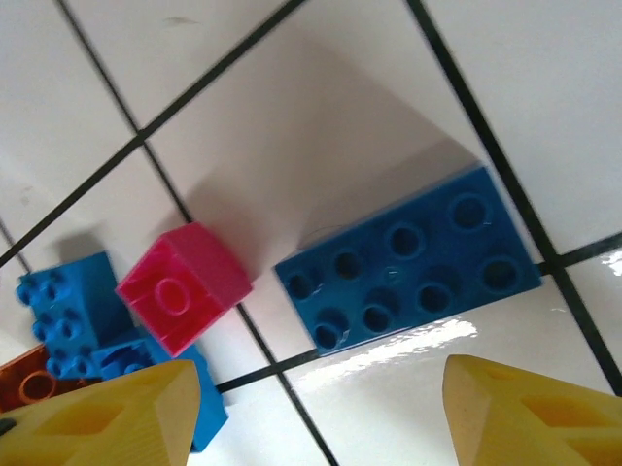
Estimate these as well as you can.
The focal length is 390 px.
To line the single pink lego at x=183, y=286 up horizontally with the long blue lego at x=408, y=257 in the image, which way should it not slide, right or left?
left
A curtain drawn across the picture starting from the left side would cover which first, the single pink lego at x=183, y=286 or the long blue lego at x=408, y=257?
the single pink lego
